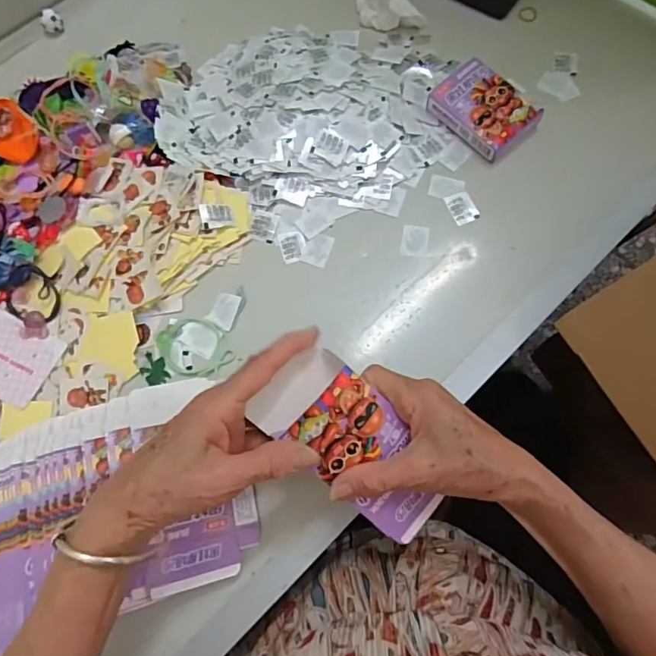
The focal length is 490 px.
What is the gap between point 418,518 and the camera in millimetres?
331

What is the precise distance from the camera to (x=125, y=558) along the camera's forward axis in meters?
0.277

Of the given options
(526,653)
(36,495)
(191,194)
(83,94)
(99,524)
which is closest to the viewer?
(99,524)

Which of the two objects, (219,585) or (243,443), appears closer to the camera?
(243,443)

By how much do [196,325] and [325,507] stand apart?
0.625 feet

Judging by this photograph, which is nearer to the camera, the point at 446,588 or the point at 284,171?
the point at 446,588

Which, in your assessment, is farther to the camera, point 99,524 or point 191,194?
point 191,194

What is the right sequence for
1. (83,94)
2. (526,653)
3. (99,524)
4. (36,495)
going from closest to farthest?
(99,524) → (526,653) → (36,495) → (83,94)

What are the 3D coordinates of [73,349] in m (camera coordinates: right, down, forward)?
(-0.220, 0.018, 0.432)

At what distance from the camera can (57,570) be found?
0.265 meters

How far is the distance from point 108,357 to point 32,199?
0.178m

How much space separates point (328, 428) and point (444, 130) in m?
0.333

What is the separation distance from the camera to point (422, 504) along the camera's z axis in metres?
0.330

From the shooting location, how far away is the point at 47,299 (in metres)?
0.439

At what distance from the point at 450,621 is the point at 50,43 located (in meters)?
0.684

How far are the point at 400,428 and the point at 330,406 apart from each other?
52 millimetres

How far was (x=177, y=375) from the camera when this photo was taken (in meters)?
0.426

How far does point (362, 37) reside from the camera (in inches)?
20.59

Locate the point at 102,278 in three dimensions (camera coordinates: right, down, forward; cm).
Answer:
(-19.7, -4.3, 43.7)

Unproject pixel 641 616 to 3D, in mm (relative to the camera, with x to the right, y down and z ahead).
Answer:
(190, 175, 289)

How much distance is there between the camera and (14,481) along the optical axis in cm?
35.9

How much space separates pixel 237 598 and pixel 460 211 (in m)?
0.375

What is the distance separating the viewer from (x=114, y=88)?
19.54 inches
